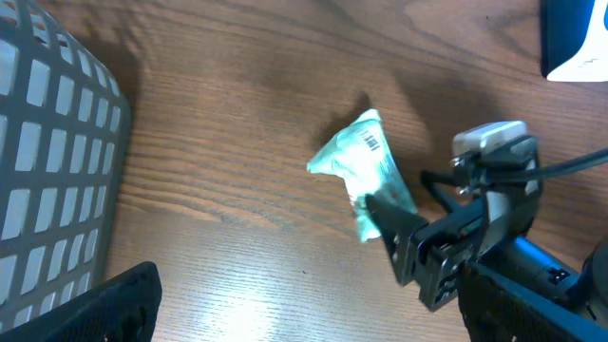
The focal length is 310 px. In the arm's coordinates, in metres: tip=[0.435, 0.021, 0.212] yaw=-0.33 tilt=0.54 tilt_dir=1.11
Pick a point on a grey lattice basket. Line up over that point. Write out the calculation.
Grey lattice basket: at (64, 107)
Where the gripper would land: (288, 222)
Gap right in the picture ≈ -0.141 m
Gap up in the picture ≈ 0.079 m
Picture right, in the arm's axes = (cos(yaw), sin(yaw)) = (cos(-0.33), sin(-0.33)) = (0.946, -0.324)
Picture up, in the arm's axes = (-sin(yaw), cos(yaw)) = (0.324, 0.946)
Move = gap right × picture right + gap up × picture up = -0.141 × (0.946, -0.324) + 0.079 × (0.324, 0.946) = (-0.108, 0.120) m
Goal = tip + move = (0.435, 0.021) + (-0.108, 0.120) = (0.327, 0.141) m
Length of the move = √((-0.108)² + 0.120²) = 0.161 m
Already lined up (within 0.02 m)? 0.161 ≥ 0.02, so no
